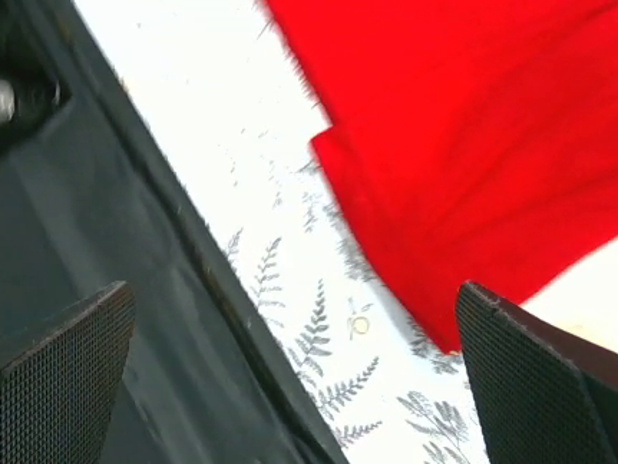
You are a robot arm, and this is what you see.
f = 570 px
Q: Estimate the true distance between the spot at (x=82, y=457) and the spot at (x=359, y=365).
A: 0.158 m
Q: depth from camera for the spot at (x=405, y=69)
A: 0.253 m
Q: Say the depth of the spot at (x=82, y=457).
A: 0.114 m
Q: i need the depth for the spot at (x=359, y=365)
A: 0.256 m
